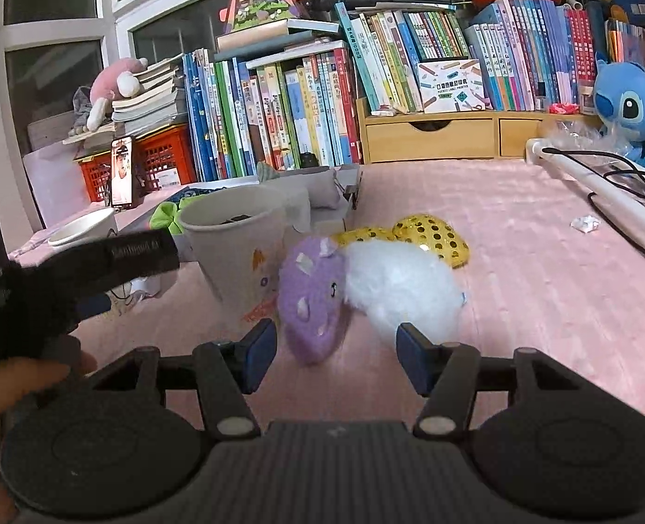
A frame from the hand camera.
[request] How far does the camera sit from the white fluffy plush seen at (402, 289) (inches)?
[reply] The camera is 7.5 inches from the white fluffy plush seen at (402, 289).
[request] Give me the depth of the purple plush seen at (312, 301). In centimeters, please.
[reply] Approximately 17.9 centimeters.
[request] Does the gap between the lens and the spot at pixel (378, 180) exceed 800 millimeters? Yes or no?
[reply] no
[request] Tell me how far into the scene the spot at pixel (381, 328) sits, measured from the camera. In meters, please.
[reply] 0.186 meters, roughly.
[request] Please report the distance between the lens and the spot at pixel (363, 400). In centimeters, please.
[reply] I'd say 17.3 centimeters.
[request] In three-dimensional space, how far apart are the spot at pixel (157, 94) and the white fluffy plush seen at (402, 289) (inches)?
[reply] roughly 26.6 inches
